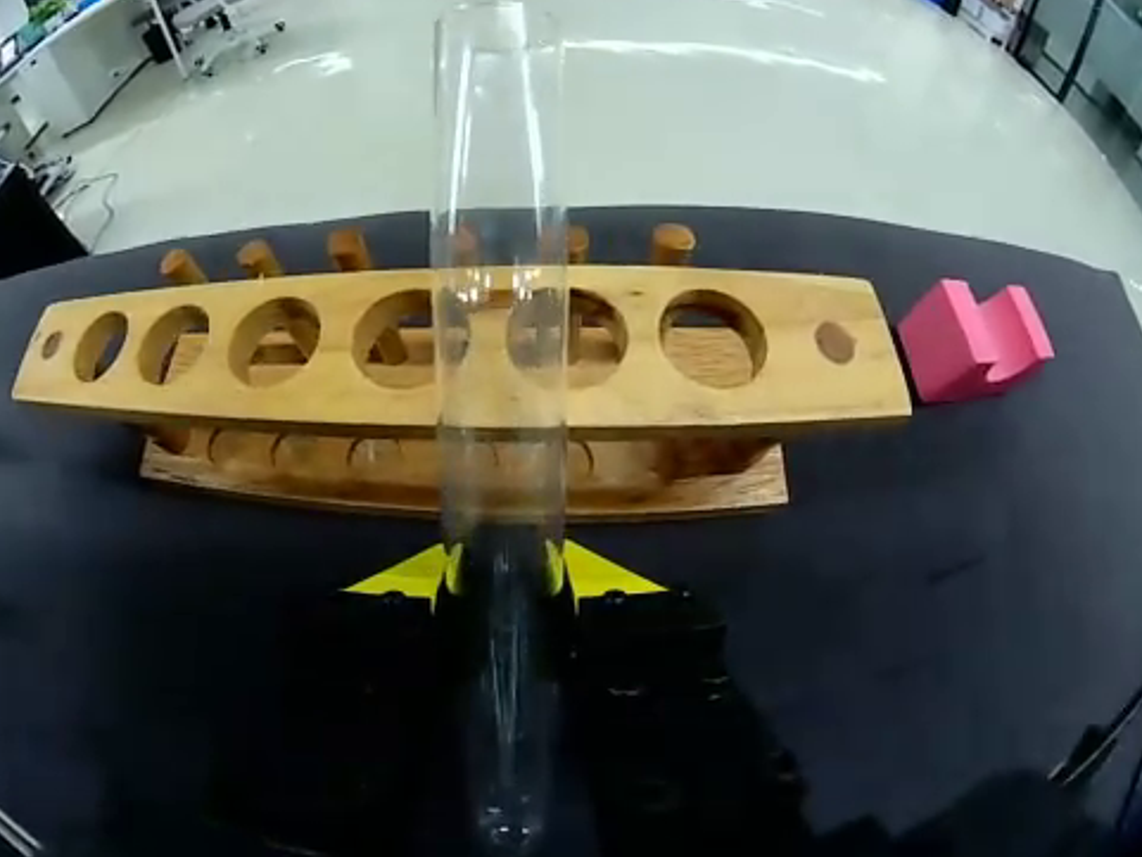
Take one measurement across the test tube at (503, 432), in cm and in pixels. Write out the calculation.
Actual size: about 2.1 cm
Edges: (438, 432), (566, 432)
Apparent size = 566 - 438 = 128 px
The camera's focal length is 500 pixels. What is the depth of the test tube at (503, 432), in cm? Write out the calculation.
Depth = focal length * actual size / apparent size = 500 * 2.1 / 128 = 8.2 cm
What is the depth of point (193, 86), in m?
1.949
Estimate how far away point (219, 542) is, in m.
0.152
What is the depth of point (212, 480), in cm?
15.4
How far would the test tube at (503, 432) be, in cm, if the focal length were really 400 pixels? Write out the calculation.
Depth = focal length * actual size / apparent size = 400 * 2.1 / 128 = 6.6 cm
